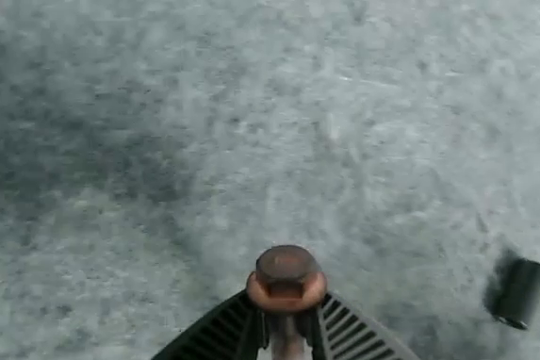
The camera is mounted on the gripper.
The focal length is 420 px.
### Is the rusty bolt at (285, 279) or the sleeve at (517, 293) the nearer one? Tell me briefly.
I'd say the rusty bolt.

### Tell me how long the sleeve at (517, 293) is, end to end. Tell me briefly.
It's 36 millimeters long.

